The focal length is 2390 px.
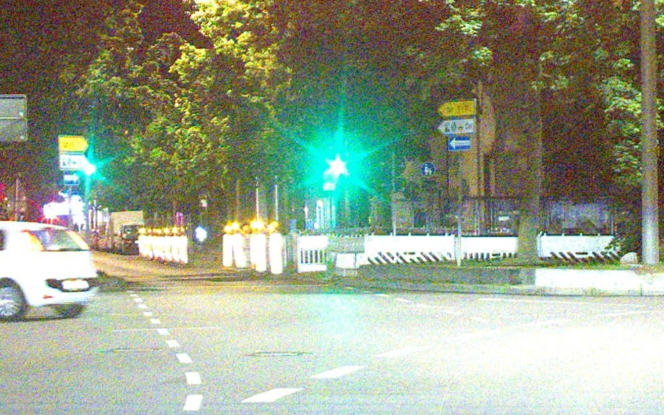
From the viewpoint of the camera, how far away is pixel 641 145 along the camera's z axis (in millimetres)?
46096

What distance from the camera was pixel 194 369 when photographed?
23.3 metres

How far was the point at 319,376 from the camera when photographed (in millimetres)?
22346

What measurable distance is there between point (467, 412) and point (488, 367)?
16.4ft

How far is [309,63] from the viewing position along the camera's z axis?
63649mm

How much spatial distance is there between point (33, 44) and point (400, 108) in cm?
1340

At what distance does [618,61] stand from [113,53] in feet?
75.4

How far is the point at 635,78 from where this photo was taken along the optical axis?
161 feet

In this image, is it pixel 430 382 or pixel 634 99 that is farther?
pixel 634 99

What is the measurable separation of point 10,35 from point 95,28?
3181mm

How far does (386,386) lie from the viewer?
21.0 meters

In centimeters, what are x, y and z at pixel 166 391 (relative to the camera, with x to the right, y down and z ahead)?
(-142, 156, 2043)

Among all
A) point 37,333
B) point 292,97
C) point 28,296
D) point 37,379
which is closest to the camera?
point 37,379

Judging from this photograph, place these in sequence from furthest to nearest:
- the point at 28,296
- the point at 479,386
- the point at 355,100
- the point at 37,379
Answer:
the point at 355,100 → the point at 28,296 → the point at 37,379 → the point at 479,386

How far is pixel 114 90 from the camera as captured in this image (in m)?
66.3

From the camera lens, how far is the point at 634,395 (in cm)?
1948

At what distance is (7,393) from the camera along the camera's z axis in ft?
66.8

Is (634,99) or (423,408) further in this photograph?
(634,99)

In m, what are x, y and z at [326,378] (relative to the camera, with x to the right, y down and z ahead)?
(-0.05, 1.58, 22.15)

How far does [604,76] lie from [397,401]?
27.4m

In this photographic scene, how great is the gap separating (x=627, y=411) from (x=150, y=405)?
375 centimetres

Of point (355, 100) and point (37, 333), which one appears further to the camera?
point (355, 100)

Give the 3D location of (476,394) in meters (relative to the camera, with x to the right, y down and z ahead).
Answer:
(1.21, 1.55, 19.83)
